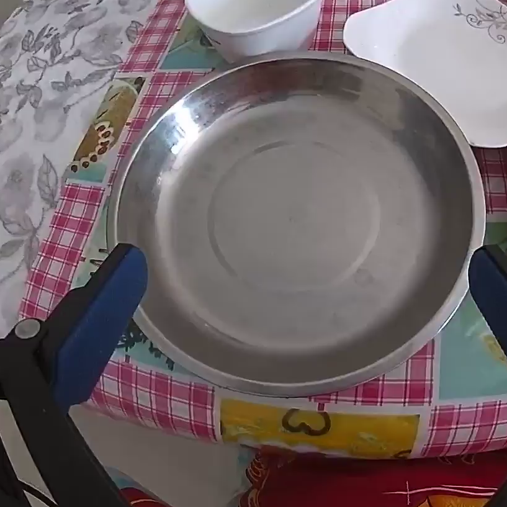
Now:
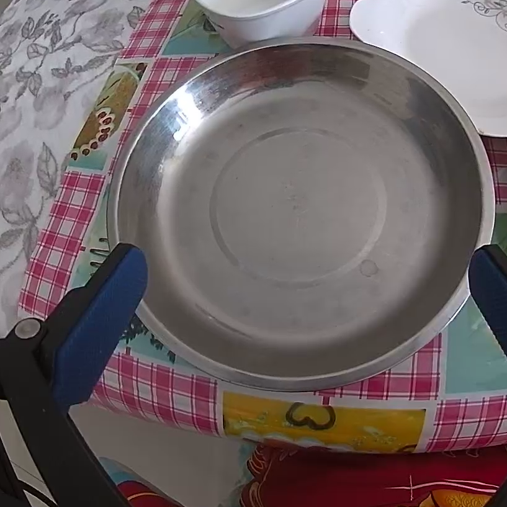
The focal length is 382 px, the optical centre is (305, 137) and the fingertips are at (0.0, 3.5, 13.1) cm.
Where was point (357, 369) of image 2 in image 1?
[352, 374]
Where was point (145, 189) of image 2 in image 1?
[144, 201]
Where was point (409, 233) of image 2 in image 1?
[403, 244]
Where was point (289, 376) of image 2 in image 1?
[285, 383]
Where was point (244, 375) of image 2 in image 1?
[241, 382]
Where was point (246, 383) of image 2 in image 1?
[243, 389]
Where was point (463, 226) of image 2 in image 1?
[455, 236]
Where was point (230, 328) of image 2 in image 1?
[228, 336]
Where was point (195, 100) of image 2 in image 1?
[192, 114]
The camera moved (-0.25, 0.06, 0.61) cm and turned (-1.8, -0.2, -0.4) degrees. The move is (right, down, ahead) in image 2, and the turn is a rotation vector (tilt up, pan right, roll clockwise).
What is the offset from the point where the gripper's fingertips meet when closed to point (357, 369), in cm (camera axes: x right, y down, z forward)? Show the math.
Match in image 1: (352, 374)
Lens distortion: too large to triangulate
Depth by eye ≈ 15.6 cm
Right of the camera ≈ 2.5 cm
Down from the camera ≈ 11.0 cm
Offset = (right, down, depth) − fingertips = (2.5, 11.0, 15.6) − (0.0, 3.5, 13.1) = (2.5, 7.5, 2.5) cm
Between the fingers? no
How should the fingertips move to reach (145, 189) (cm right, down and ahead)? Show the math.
Match in image 1: (144, 201)
Lens distortion: too large to triangulate
Depth by eye ≈ 24.0 cm
Right of the camera ≈ -10.8 cm
Down from the camera ≈ 3.5 cm
Offset = (right, down, depth) − fingertips = (-10.8, 3.5, 24.0) − (0.0, 3.5, 13.1) = (-10.8, 0.0, 10.9) cm
Between the fingers? no
